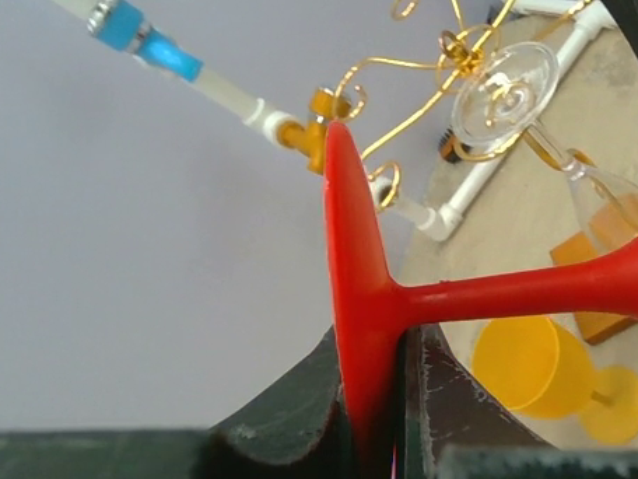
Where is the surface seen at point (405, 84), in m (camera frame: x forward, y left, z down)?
(0.890, -0.130, -0.232)

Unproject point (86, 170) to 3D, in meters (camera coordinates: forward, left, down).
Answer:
(0.661, 0.233, -0.071)

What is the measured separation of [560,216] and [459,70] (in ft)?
1.121

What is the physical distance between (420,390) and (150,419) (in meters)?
0.654

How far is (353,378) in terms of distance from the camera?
0.092 m

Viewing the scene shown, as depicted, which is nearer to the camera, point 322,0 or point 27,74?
point 27,74

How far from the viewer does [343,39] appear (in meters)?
0.828

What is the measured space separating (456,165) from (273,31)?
0.319m

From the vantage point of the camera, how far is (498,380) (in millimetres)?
482

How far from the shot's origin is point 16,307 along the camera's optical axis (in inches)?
24.83

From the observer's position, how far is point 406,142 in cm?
89.4

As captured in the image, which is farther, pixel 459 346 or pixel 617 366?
pixel 459 346

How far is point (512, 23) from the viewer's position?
3.005 feet

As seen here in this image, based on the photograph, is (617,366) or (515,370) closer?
(515,370)

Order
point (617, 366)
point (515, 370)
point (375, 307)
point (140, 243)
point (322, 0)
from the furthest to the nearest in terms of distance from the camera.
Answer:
1. point (322, 0)
2. point (140, 243)
3. point (617, 366)
4. point (515, 370)
5. point (375, 307)

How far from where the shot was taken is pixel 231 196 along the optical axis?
29.31 inches

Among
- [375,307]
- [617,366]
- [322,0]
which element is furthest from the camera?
[322,0]

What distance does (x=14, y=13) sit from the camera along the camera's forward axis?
0.624m

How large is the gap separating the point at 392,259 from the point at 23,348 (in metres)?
0.458

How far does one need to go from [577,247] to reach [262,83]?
42.7cm

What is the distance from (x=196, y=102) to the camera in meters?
0.721

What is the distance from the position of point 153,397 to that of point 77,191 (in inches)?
9.09

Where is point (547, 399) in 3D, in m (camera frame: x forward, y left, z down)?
(0.432, -0.171, 0.121)
